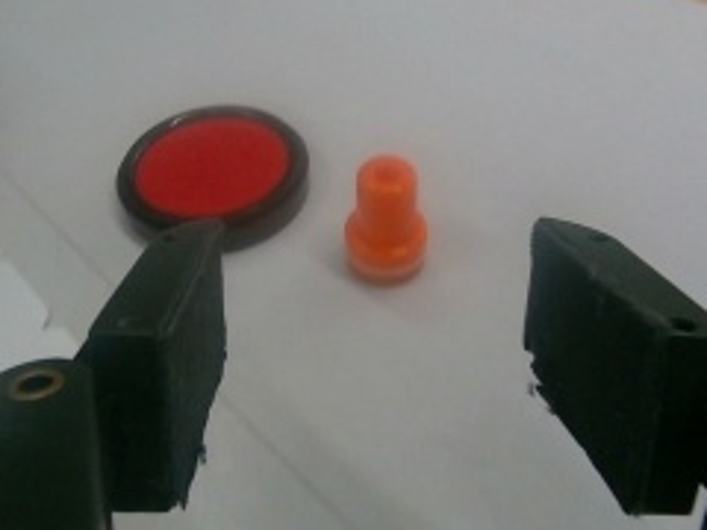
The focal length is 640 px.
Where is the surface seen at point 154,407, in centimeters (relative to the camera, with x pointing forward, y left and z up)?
(7.2, 2.3, -1.6)

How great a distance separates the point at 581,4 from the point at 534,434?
23.7cm

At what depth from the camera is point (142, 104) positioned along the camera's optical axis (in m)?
0.272

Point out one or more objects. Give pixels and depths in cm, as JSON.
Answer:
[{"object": "little orange stamp", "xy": [384, 222], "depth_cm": 19.0}]

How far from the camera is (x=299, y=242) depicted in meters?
0.218

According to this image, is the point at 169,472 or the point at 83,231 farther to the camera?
the point at 83,231

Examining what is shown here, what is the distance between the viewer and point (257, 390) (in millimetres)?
182

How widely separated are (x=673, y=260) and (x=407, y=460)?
110 millimetres

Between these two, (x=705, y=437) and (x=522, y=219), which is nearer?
(x=705, y=437)

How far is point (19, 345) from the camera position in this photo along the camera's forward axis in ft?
0.629

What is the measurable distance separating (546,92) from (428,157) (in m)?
0.066

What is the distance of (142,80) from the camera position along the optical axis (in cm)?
28.5

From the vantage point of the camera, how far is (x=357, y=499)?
16.2 cm

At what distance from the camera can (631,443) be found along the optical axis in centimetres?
7.9

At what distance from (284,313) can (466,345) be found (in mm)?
56

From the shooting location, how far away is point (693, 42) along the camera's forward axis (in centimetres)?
29.2

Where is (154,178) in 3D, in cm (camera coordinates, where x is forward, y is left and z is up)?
(22.2, 7.1, 3.1)

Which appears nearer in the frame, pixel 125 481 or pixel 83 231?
pixel 125 481
